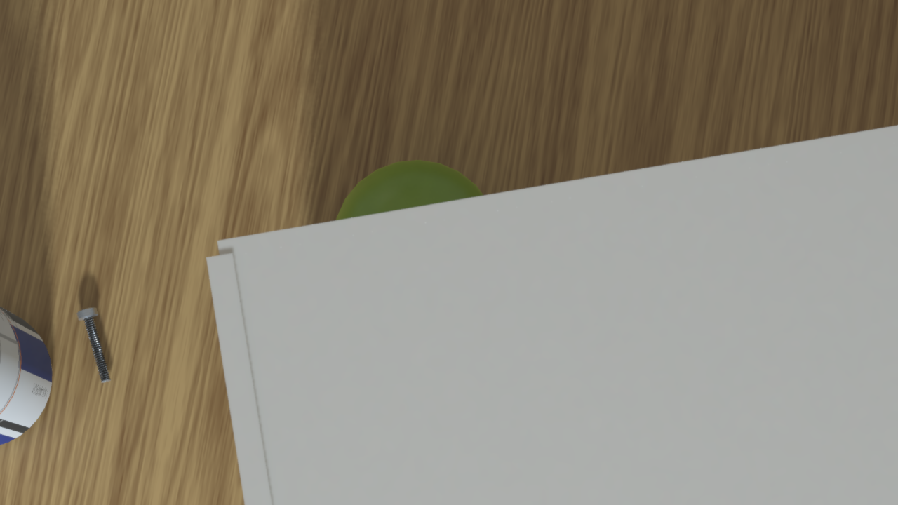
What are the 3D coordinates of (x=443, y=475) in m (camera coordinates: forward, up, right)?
(0.442, -0.050, -0.001)

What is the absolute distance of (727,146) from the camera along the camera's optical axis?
0.761m

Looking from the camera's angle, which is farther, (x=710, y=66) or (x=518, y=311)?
(x=710, y=66)

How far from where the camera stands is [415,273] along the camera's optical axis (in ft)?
1.473

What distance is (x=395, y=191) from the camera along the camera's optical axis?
70.5cm

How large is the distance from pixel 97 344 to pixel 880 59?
32.1cm

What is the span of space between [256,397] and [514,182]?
1.073 feet

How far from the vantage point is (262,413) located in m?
0.444

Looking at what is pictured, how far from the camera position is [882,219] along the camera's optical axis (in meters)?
0.451

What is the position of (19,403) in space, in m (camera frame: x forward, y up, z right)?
(0.701, -0.054, -0.153)

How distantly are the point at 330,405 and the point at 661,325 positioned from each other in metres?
0.077

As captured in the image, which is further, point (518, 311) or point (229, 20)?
point (229, 20)

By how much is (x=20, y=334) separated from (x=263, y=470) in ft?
0.919

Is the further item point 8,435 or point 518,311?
point 8,435

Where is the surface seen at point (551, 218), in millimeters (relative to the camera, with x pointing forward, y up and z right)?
(451, 8, 24)

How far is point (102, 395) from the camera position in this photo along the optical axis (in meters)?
0.746

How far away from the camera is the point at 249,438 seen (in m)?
0.443

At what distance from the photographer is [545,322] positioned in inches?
17.61

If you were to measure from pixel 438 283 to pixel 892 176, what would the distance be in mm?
107

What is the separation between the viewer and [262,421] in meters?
0.444

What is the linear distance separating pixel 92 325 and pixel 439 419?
0.330 meters
